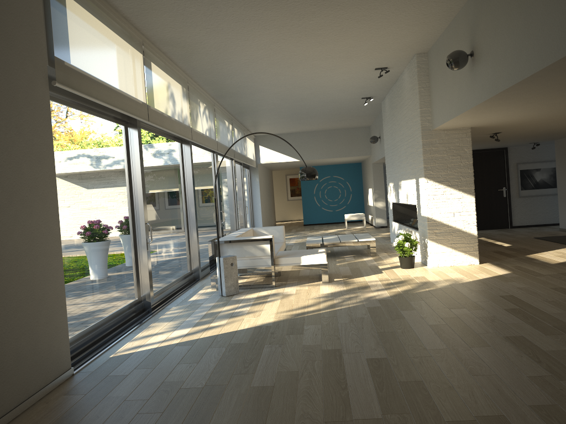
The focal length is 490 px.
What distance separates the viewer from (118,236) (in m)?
5.01

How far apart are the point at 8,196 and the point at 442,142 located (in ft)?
18.6

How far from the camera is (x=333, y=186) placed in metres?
18.2

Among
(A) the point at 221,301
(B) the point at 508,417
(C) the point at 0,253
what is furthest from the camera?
(A) the point at 221,301

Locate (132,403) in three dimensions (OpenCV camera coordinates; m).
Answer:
(-0.90, 1.18, 2.92)

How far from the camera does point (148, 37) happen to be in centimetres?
551

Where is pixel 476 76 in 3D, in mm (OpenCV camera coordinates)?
(1956, -1307, 4949)

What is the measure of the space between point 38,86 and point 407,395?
3066 millimetres

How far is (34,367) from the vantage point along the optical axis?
3054mm

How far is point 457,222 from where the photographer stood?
6966mm

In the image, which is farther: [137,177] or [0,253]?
[137,177]

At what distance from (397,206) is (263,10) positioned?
6.18 metres

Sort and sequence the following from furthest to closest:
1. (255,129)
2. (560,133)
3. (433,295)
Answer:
(255,129) → (560,133) → (433,295)

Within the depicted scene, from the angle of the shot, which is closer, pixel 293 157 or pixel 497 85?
pixel 497 85

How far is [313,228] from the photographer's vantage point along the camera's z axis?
16.5 meters

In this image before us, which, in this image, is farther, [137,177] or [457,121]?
[457,121]

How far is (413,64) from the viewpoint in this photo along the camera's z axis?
23.4 feet

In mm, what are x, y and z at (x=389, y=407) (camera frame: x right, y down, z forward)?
(571, 1080, 2616)

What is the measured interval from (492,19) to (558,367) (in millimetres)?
3041

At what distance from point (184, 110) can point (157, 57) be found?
1146mm

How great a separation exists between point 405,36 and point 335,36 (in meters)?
0.92

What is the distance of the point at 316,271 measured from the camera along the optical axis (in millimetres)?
7385

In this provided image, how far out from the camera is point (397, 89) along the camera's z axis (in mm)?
8667
